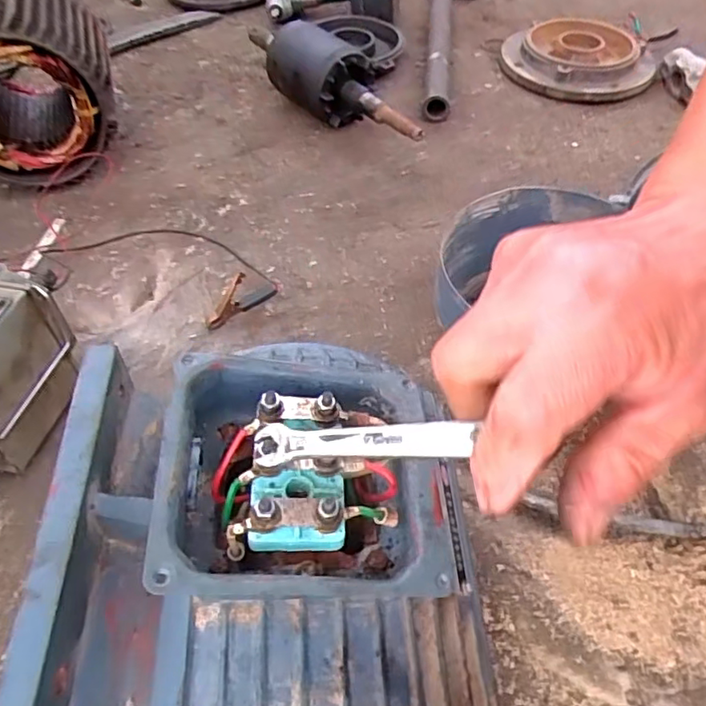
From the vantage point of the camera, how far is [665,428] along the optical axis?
0.593 feet

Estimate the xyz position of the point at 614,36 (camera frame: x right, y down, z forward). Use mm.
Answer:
(430, -521, 985)

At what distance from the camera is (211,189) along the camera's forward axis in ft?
2.61

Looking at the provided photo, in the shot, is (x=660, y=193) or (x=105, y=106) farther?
(x=105, y=106)

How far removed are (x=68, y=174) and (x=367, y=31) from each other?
56.8 cm

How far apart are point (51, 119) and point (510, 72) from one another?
0.70 metres

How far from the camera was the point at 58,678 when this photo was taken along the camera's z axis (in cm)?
24.3

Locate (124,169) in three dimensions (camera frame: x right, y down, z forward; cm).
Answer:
(-31.9, -25.6, 83.4)

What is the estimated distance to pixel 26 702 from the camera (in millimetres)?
217

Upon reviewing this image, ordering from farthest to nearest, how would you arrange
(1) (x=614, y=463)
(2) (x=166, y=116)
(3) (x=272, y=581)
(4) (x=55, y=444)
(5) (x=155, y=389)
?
(2) (x=166, y=116)
(5) (x=155, y=389)
(4) (x=55, y=444)
(3) (x=272, y=581)
(1) (x=614, y=463)

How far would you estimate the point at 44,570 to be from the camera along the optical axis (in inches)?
9.71

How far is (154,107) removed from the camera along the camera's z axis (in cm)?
94.2

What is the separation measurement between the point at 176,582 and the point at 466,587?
0.15 metres

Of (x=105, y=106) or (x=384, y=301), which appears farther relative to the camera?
(x=105, y=106)

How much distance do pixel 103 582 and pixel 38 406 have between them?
291 millimetres

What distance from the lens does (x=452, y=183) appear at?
80.1cm

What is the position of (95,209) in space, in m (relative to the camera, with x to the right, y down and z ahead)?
(-0.331, -0.184, 0.768)

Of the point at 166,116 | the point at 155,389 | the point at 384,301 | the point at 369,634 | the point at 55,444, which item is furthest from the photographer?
the point at 166,116

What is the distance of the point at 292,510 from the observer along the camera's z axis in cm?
24.1

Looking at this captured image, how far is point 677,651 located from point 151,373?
50.9 cm

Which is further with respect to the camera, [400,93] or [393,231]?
[400,93]

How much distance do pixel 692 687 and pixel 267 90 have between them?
0.95 metres

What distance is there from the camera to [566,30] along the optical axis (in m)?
0.98
